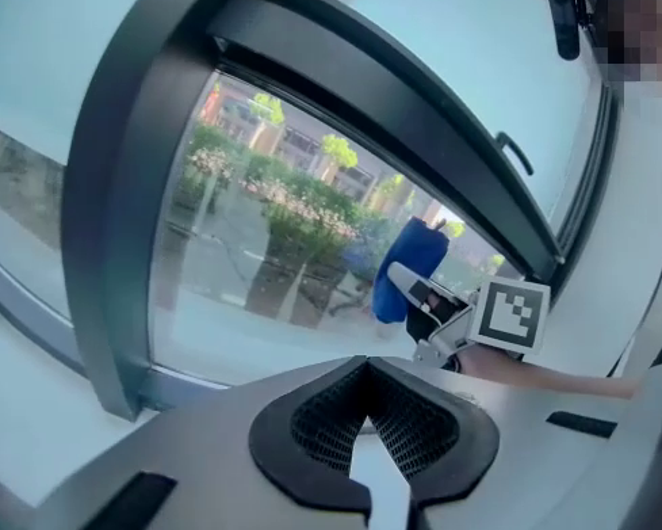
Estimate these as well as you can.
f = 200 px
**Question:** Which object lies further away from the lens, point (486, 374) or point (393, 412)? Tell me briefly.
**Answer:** Point (486, 374) is deeper.

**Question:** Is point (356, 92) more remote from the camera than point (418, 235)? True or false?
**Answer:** False

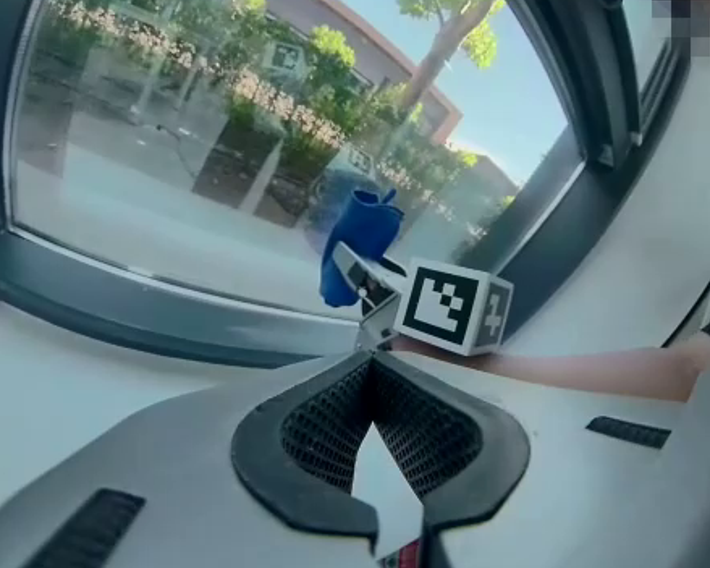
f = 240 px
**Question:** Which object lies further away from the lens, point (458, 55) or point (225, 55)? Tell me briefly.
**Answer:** Point (458, 55) is deeper.

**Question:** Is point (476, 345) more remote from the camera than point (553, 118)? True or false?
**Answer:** False

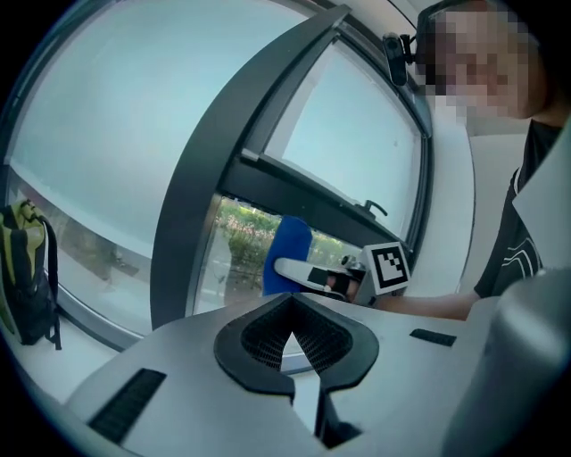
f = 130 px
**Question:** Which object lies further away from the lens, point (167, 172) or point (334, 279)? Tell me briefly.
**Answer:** Point (167, 172) is deeper.

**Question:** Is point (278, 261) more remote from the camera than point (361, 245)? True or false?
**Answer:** False

